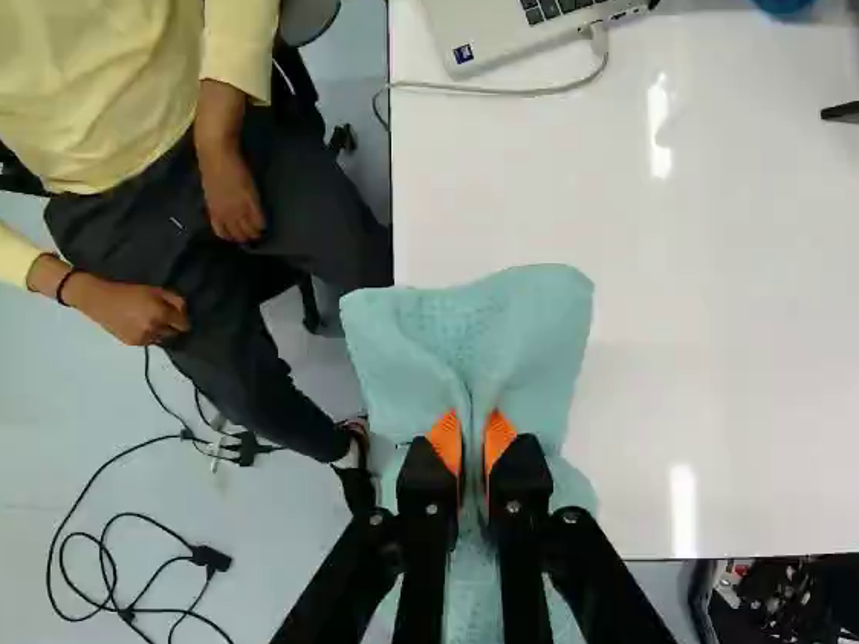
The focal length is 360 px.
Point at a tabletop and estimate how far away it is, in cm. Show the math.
Location: (700, 315)
Endpoints: (663, 8), (678, 556)
Size in pixels = sqrt((678 - 663)**2 + (556 - 8)**2) = 548 px
Actual size ~ 55.5 cm
Distance from the camera = focal length * actual size / size in pixels = 360 * 55.5 / 548 = 36.5 cm
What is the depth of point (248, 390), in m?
0.64
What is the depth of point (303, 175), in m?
0.56
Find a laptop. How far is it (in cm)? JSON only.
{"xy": [534, 16], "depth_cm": 37.2}
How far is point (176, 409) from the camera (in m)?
1.22
